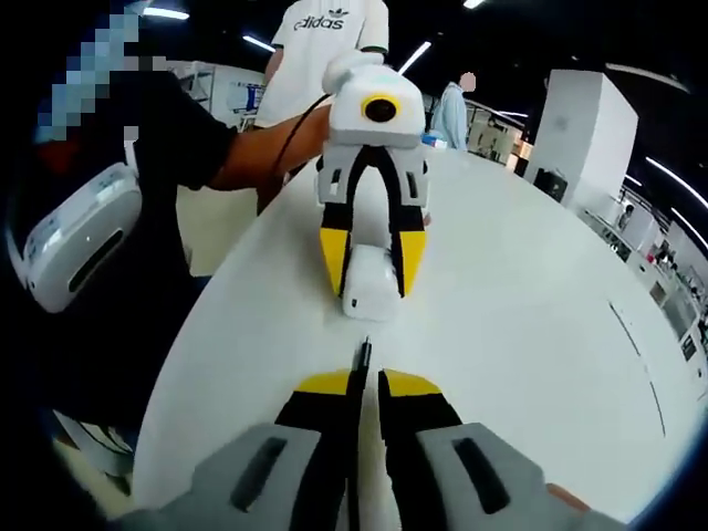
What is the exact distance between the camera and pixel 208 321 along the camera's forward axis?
0.470 ft

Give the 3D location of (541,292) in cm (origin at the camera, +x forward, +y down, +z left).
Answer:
(23.8, 2.9, -22.4)

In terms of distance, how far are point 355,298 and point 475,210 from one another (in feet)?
1.204

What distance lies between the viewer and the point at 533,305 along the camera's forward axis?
0.705 feet

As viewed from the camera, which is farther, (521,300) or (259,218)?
(259,218)

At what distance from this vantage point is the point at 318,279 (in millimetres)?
201

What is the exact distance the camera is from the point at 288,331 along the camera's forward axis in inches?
6.04

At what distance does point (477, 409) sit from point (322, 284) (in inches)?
6.13

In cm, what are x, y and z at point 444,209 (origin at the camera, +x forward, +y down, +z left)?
(38.9, -10.6, -13.7)

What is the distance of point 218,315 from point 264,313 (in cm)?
3.8

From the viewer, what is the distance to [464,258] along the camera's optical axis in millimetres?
269

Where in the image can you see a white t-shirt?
(323, 39)

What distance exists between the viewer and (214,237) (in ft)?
4.718

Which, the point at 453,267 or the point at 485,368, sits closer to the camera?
the point at 485,368

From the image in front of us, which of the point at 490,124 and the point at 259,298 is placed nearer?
the point at 259,298

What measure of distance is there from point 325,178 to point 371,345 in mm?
129

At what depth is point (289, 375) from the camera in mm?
128

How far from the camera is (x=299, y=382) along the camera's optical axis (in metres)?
0.125

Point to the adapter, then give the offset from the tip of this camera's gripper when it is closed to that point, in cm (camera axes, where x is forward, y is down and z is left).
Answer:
(370,285), offset (3.4, -4.4, 0.9)
